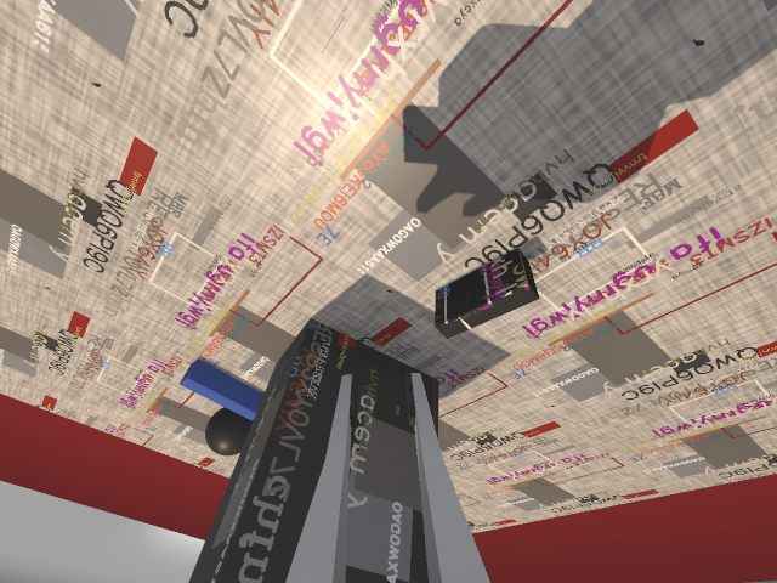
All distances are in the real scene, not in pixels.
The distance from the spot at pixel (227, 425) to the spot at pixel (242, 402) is 2.7 centimeters.
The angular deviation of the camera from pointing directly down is 43 deg.
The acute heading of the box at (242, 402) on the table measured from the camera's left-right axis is 45 deg.
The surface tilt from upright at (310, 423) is 0 deg.
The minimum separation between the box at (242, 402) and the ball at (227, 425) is 0.6 centimeters.
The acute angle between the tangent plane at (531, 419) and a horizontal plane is 0 deg.
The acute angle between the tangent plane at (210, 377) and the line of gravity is 0 deg.
